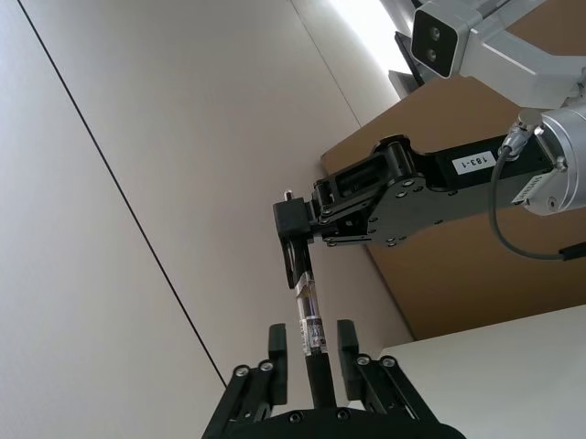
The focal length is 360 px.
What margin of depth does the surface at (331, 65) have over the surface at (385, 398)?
111cm
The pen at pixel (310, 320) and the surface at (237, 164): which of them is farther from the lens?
the surface at (237, 164)
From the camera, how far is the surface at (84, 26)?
61cm
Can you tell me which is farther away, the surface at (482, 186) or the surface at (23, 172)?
the surface at (23, 172)
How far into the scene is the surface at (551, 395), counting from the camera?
51cm
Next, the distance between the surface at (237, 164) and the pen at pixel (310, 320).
59cm
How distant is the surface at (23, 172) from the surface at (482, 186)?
52cm
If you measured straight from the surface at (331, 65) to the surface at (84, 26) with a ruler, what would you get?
83cm
